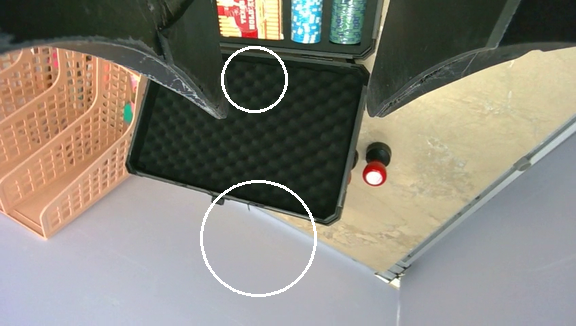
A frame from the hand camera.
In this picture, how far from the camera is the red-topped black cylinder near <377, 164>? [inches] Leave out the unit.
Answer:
17.2
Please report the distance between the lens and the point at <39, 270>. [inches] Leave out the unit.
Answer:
18.0
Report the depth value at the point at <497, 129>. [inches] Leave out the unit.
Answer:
16.1
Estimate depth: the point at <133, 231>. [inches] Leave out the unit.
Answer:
21.8
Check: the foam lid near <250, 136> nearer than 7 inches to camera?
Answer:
no
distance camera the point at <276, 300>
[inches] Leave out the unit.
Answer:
22.0
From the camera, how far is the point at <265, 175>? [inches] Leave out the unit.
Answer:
16.0
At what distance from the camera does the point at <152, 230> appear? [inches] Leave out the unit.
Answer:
22.4
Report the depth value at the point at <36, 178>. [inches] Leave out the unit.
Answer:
19.9
